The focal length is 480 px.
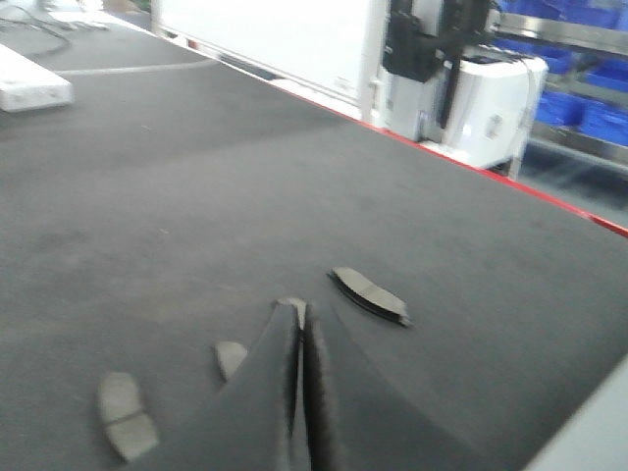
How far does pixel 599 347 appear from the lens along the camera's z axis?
54.0cm

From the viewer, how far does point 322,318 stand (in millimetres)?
117

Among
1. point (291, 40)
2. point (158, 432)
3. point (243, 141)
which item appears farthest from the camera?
point (291, 40)

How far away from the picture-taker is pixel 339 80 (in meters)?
1.267

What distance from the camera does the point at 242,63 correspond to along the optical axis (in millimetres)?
1594

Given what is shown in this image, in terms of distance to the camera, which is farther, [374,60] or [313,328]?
[374,60]

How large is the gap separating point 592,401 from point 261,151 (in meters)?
0.674

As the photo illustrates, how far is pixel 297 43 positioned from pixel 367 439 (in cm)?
138.9

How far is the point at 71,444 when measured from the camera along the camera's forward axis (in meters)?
0.374

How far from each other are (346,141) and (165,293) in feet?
2.001

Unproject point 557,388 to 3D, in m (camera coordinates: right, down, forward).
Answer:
(0.253, 0.171, 0.482)

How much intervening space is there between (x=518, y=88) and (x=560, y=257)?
1.356 metres

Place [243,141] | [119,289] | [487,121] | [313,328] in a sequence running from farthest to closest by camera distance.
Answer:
[487,121], [243,141], [119,289], [313,328]

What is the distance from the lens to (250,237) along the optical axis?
0.665 meters

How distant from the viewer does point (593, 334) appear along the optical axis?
55.8 centimetres

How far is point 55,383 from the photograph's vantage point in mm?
424

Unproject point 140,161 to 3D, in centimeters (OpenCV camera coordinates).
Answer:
(-28.3, -9.5, 85.6)

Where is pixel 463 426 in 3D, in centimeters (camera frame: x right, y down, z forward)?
(14.2, 18.6, 42.9)

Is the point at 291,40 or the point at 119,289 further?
the point at 291,40

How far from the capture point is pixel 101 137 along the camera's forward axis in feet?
3.065

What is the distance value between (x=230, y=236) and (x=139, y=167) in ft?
0.900

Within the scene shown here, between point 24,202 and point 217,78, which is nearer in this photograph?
point 24,202

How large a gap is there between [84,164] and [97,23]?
145.0cm
